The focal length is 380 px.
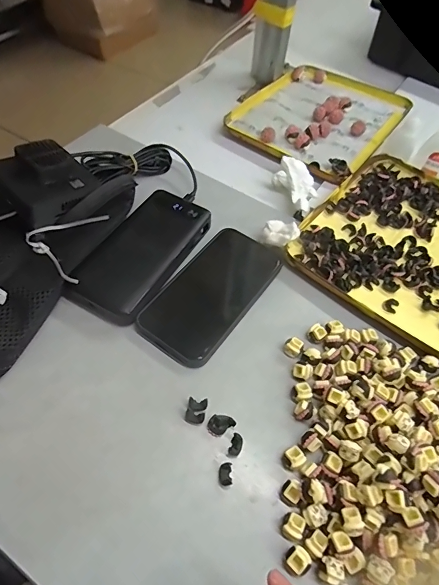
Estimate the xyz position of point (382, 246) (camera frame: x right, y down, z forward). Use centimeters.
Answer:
(18.2, -5.1, 42.9)

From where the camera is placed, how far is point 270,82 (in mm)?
613

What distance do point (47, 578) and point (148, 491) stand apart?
0.080m

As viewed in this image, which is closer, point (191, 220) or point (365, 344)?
point (365, 344)

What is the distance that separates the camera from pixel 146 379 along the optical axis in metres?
0.333

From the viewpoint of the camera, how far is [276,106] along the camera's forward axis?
58.2 centimetres

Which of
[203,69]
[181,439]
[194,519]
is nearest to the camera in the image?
[194,519]

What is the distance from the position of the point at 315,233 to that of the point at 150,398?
0.818ft

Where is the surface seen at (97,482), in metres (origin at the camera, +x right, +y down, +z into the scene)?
(-0.092, 0.144, 0.290)

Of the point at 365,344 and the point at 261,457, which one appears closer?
the point at 261,457

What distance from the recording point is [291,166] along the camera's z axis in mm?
474

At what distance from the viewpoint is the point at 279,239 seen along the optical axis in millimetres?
407

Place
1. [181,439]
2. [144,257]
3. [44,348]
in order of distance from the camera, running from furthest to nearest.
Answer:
[144,257] > [44,348] > [181,439]

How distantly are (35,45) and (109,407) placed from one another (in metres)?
2.420

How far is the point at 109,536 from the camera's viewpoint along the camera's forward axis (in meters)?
0.270

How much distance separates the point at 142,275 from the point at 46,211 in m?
0.104

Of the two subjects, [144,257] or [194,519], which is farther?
[144,257]

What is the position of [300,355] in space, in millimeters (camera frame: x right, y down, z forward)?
(73, 56, 345)

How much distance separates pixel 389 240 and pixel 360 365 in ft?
0.570

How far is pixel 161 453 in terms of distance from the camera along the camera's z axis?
0.983 feet

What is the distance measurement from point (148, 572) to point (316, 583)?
0.371 feet

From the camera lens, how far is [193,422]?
0.311 metres

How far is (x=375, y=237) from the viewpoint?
0.433 metres
